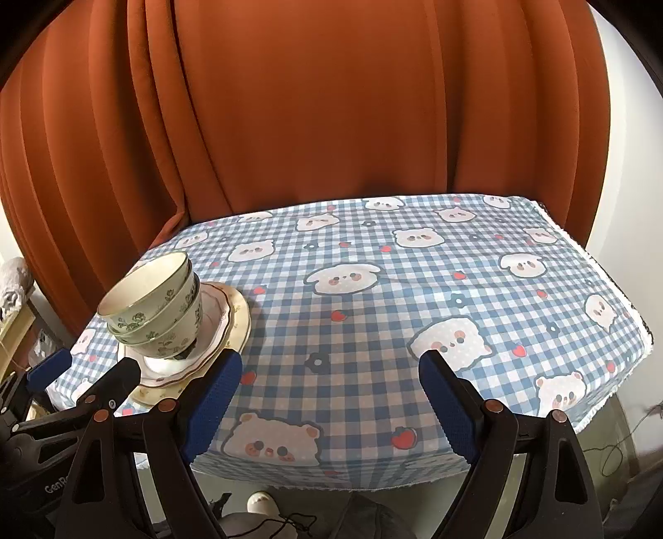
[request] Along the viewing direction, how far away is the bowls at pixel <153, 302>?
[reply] 19.2 cm
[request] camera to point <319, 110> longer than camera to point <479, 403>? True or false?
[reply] true
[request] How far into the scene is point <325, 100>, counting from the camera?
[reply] 47.9 cm
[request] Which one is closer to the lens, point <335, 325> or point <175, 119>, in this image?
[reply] point <335, 325>
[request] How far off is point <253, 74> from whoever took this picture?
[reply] 42.3 cm
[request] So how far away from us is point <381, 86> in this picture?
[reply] 45.1 cm
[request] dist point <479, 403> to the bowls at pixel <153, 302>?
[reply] 24.6 cm
